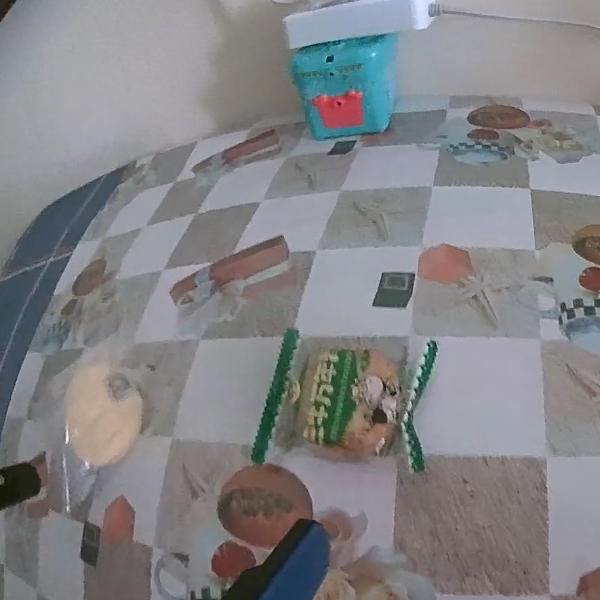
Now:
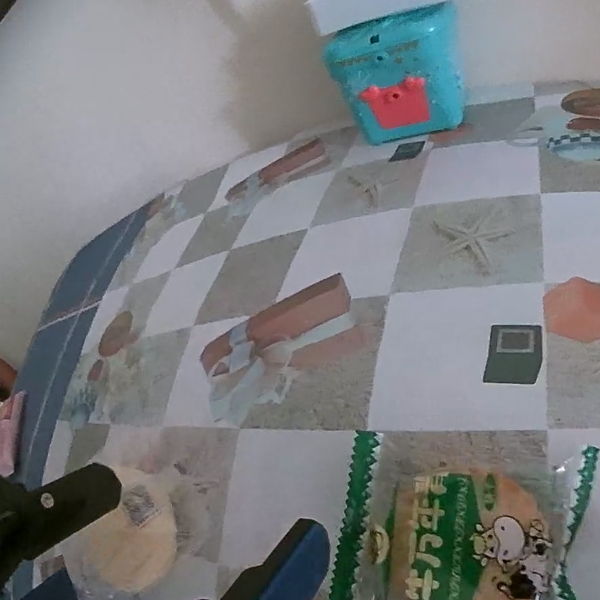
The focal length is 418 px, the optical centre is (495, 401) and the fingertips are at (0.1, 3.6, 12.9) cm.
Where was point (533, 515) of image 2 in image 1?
[390, 373]
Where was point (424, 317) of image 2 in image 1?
[338, 265]
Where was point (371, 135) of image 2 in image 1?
[316, 132]
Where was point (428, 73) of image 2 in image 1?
[366, 88]
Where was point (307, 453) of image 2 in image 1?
[249, 352]
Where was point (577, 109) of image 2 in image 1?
[479, 122]
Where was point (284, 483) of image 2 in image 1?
[230, 371]
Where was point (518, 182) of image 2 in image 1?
[419, 177]
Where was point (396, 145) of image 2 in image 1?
[334, 141]
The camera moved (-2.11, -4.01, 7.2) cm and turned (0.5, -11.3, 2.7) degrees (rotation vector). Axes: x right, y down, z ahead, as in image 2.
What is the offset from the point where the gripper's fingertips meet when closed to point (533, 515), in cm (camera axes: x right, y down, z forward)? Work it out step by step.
In image 1: (390, 373)
Lens distortion: small
Corrected for the turn = (390, 373) rotated by (-0.5, 11.3, -2.7) degrees = (473, 380)
Disparity in y = 380 - 515 = -135 px
Pixels from centre = 380 - 401 = -21 px
Depth = (focal length × move down - pixels from centre × move ahead) / disparity = (418 × (-4.01) - (-21) × 7.2) / (-135) = (-1676.18 - (-151.2)) / (-135) = -1524.98 / (-135) = 11.3 cm
Right of the camera = (x - centre x) × depth / focal length = (533 - 495) × 11.3 / 418 = 1.0 cm
Down from the camera = (y - centre y) × depth / focal length = (515 - 401) × 11.3 / 418 = 3.1 cm
From the fingertips = (right, down, depth) - fingertips = (1.0, 3.1, 11.3) - (0.1, 3.6, 12.9) = (0.9, -0.5, -1.6) cm
Is that point where the fingertips would close? yes
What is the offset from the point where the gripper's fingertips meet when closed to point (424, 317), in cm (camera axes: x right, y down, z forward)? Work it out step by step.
In image 1: (338, 265)
Lens distortion: too large to triangulate
Estimated depth ≈ 16.8 cm
Right of the camera ≈ -3.0 cm
Down from the camera ≈ -3.5 cm
From the fingertips = (right, down, depth) - fingertips = (-3.0, -3.5, 16.8) - (0.1, 3.6, 12.9) = (-3.1, -7.1, 3.9) cm
Is that point where the fingertips would close? no
